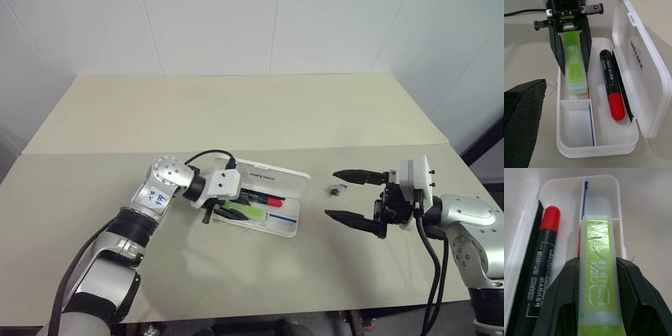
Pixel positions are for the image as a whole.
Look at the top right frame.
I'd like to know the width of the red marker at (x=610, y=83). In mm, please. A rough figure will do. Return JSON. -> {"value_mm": 16}
